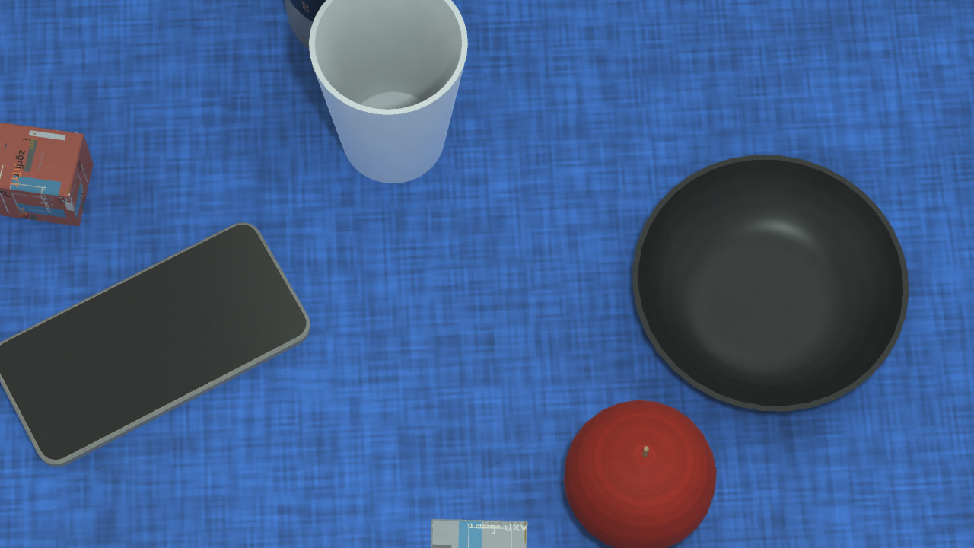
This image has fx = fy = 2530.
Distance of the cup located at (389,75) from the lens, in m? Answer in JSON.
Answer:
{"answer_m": 1.41}
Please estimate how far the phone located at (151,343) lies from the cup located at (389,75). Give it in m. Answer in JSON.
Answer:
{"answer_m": 0.20}
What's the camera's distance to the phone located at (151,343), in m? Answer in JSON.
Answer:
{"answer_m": 1.36}
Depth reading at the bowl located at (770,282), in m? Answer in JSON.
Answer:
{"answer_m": 1.38}
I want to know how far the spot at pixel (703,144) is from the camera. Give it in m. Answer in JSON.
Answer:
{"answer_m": 1.41}
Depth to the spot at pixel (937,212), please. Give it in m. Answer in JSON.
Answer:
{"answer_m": 1.40}
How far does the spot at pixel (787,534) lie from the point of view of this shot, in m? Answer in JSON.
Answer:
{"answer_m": 1.33}
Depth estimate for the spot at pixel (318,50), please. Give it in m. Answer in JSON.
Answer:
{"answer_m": 1.32}
